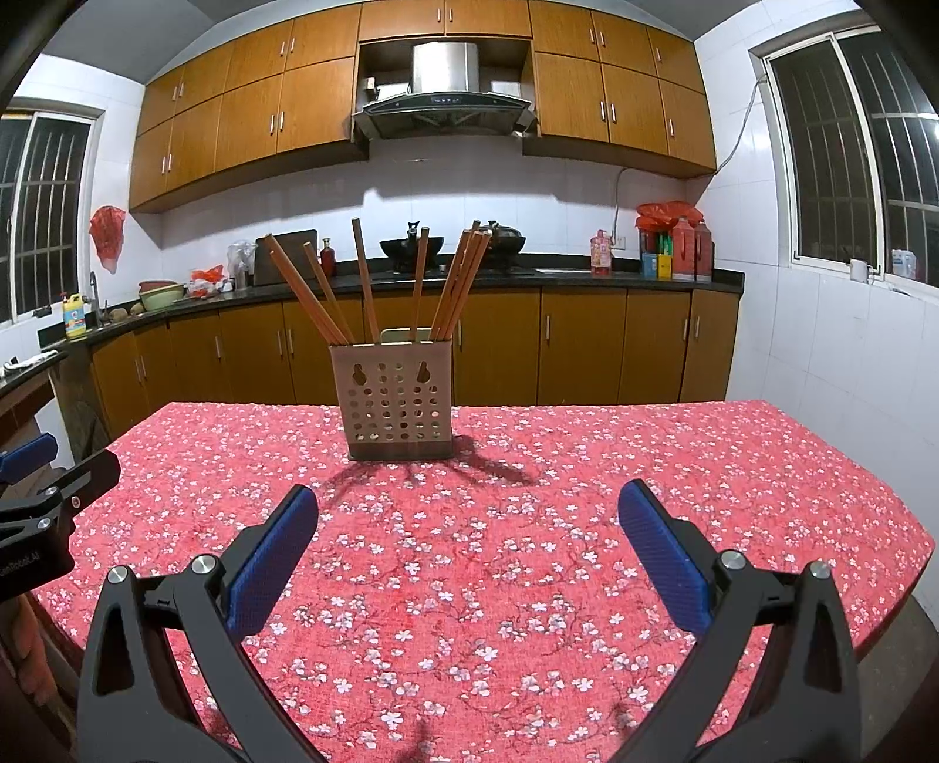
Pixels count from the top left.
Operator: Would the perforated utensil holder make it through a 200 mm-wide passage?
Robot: yes
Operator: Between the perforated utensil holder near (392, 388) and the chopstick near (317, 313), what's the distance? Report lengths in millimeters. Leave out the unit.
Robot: 115
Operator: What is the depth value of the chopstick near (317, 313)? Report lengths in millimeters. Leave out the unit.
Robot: 339
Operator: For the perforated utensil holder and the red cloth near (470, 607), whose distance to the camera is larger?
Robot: perforated utensil holder
